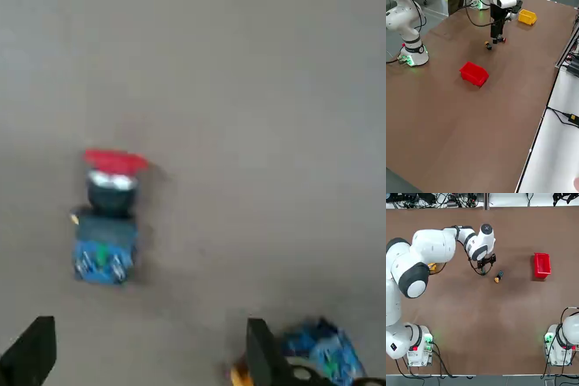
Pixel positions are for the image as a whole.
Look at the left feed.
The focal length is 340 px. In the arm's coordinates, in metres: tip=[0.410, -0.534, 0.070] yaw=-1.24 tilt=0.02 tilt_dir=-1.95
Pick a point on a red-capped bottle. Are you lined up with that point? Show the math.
Red-capped bottle: pixel (106, 219)
Where the gripper would land: (158, 276)
Gap right in the picture ≈ -0.030 m
Gap up in the picture ≈ 0.041 m
Picture right, in the arm's axes = (cos(yaw), sin(yaw)) = (cos(-1.24), sin(-1.24)) = (0.325, -0.946)
Picture up, in the arm's axes = (-sin(yaw), cos(yaw)) = (0.946, 0.325)
Move = gap right × picture right + gap up × picture up = -0.030 × (0.325, -0.946) + 0.041 × (0.946, 0.325) = (0.029, 0.042) m
Goal = tip + move = (0.410, -0.534) + (0.029, 0.042) = (0.439, -0.492) m
Distance to move = √(0.029² + 0.042²) = 0.051 m
Lined up (within 0.02 m)? 0.051 ≥ 0.02, so no
